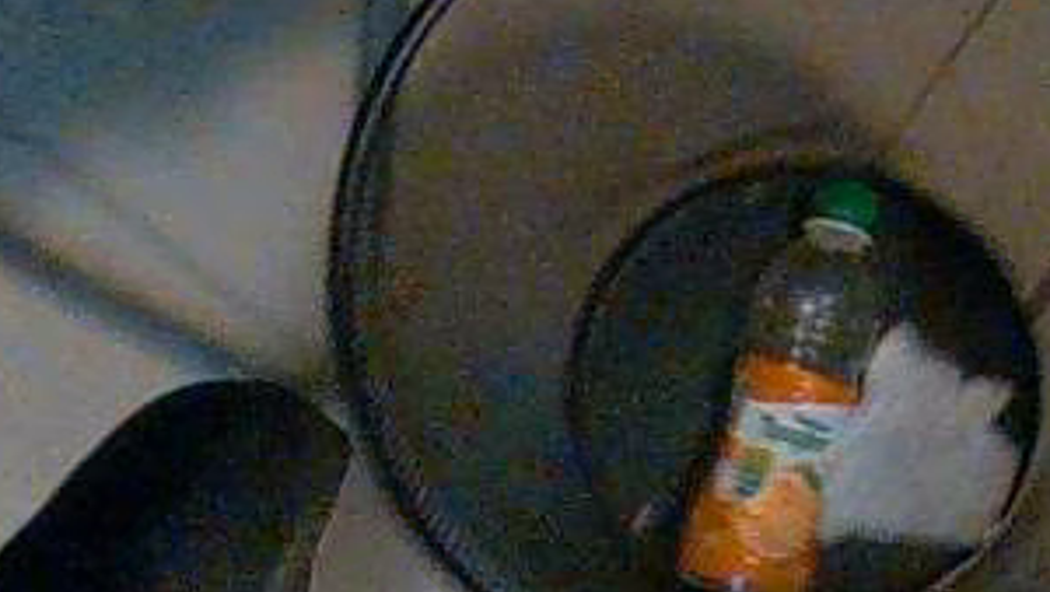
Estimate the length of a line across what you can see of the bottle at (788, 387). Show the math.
True size ≈ 4.9 cm
Edges: (737, 374), (855, 405)
Size in pixels = √((855 − 737)² + (405 − 374)²) = 122 px
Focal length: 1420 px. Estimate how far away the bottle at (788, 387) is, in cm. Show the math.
Depth = focal length × true size ÷ size in pixels = 1420 × 4.9 ÷ 122 = 57.0 cm
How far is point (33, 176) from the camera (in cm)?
65.9
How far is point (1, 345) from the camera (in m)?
0.647
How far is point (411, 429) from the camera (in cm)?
39.4
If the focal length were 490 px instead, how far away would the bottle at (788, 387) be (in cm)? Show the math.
Depth = focal length × true size ÷ size in pixels = 490 × 4.9 ÷ 122 = 19.7 cm
